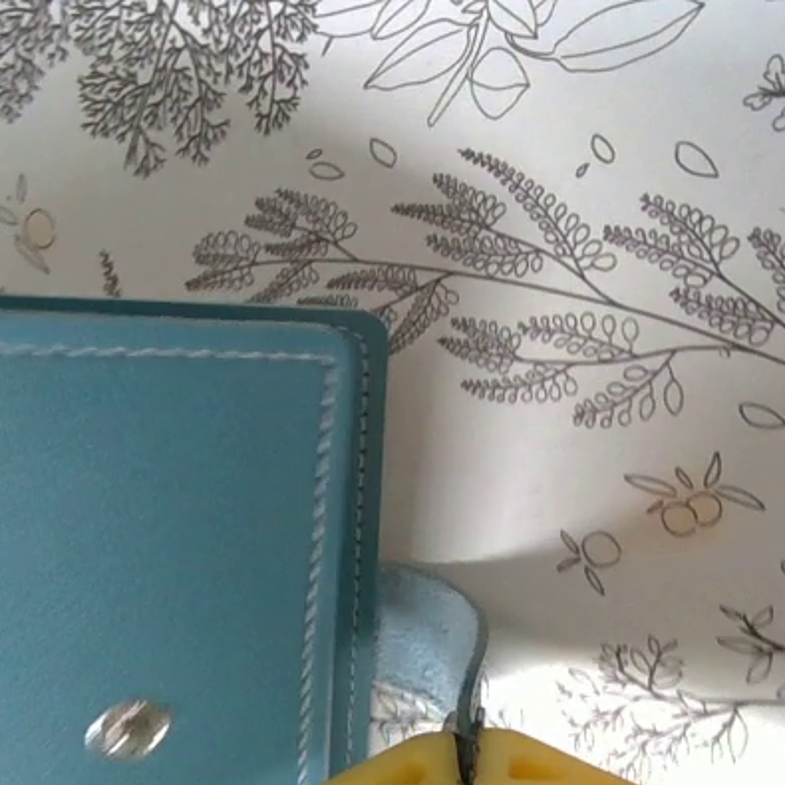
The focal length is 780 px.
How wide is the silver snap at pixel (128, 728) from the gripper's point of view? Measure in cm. That'd be about 1.0 cm.
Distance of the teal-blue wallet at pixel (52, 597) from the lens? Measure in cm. About 9.5 cm.
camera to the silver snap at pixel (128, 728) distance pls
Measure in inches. I'd estimate 4.1 in.
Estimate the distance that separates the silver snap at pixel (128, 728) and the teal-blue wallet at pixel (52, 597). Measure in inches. ~0.9 in
